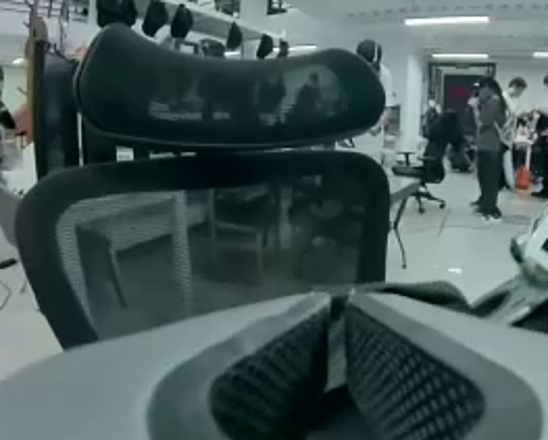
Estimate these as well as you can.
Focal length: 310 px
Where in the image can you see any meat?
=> No meat in view, so I can't say.
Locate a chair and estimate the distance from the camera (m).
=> <211, 220>, 0.43 meters
